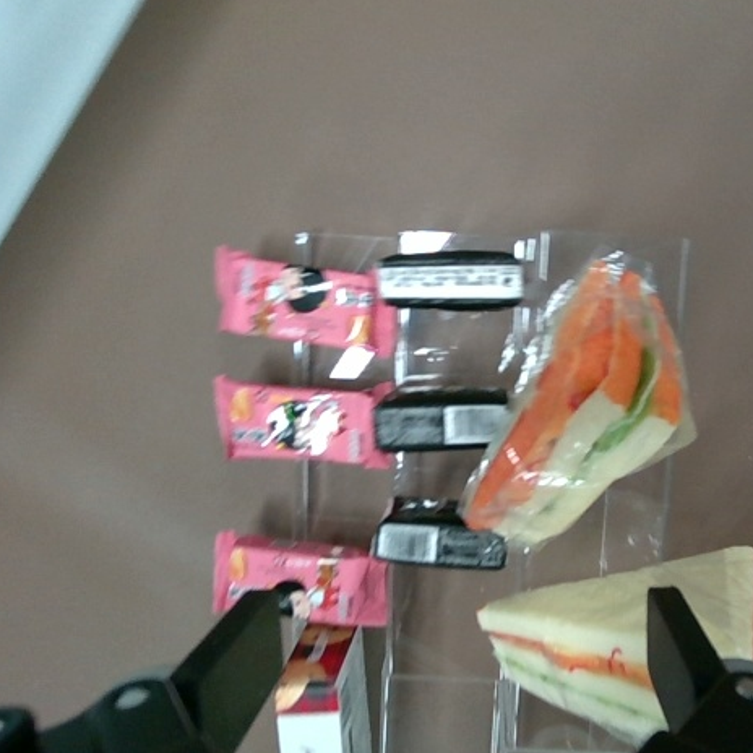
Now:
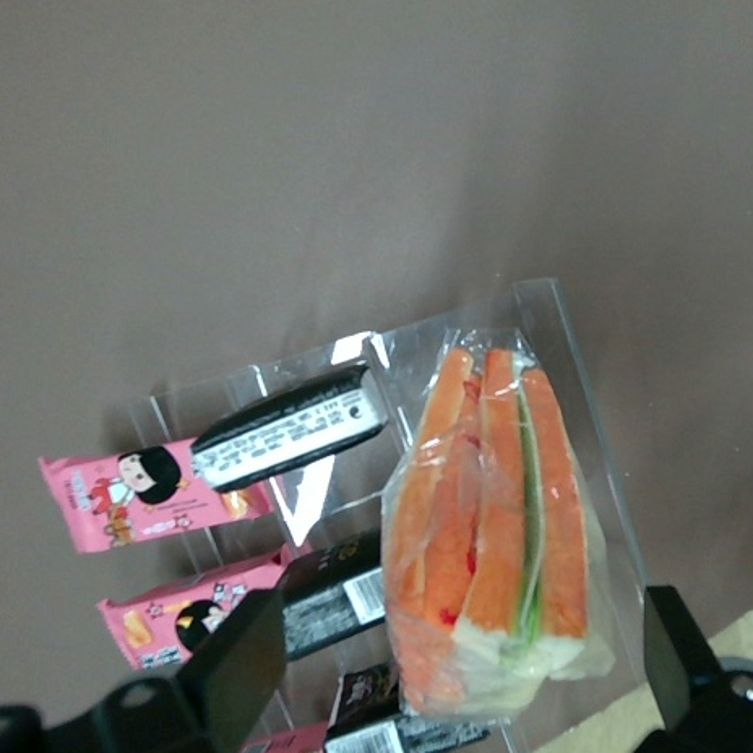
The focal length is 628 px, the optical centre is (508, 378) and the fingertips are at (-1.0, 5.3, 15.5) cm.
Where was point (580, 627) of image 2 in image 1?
[675, 417]
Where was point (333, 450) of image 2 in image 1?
[478, 305]
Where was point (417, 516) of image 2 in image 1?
[579, 333]
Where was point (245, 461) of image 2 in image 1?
[414, 287]
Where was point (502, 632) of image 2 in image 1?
[620, 409]
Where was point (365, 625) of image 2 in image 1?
[447, 446]
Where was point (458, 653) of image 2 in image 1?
[564, 435]
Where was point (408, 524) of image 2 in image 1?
[572, 335]
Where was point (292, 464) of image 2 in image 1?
[445, 304]
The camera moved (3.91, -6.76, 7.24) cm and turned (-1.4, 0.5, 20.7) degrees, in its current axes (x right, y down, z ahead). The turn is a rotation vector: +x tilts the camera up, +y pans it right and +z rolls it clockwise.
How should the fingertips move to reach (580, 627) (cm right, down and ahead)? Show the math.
Same point in image 1: (675, 417)
Lens distortion: small
Corrected for the turn = (675, 417) rotated by (1.4, -0.5, -20.7) degrees = (670, 341)
Shift in y = 341 − 627 = -286 px
Pixels from centre = 341 − 378 = -37 px
Depth = (focal length × move down − pixels from centre × move ahead) ÷ shift = (628 × (-6.76) − (-37) × 7.24) ÷ (-286) = (-4245.28 − (-267.88)) ÷ (-286) = -3977.4 ÷ (-286) = 13.9 cm
Right of the camera = (x − centre x) × depth ÷ focal length = (580 − 508) × 13.9 ÷ 628 = 1.6 cm
Down from the camera = (y − centre y) × depth ÷ focal length = (627 − 378) × 13.9 ÷ 628 = 5.5 cm
From the fingertips = (right, down, depth) − fingertips = (1.6, 5.5, 13.9) − (-1.0, 5.3, 15.5) = (2.6, 0.2, -1.6) cm
Between the fingers? maybe
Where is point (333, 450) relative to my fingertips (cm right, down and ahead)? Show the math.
Same point in image 1: (478, 305)
Lens distortion: small
Corrected for the turn = (478, 305) rotated by (1.4, -0.5, -20.7) degrees = (446, 306)
Shift in y = 306 − 450 = -144 px
Pixels from centre = 306 − 378 = -72 px
Depth = (focal length × move down − pixels from centre × move ahead) ÷ shift = (628 × (-6.76) − (-72) × 7.24) ÷ (-144) = (-4245.28 − (-521.28)) ÷ (-144) = -3724 ÷ (-144) = 25.9 cm
Right of the camera = (x − centre x) × depth ÷ focal length = (333 − 508) × 25.9 ÷ 628 = -7.2 cm
Down from the camera = (y − centre y) × depth ÷ focal length = (450 − 378) × 25.9 ÷ 628 = 3.0 cm
From the fingertips = (right, down, depth) − fingertips = (-7.2, 3.0, 25.9) − (-1.0, 5.3, 15.5) = (-6.2, -2.3, 10.4) cm
Between the fingers? no
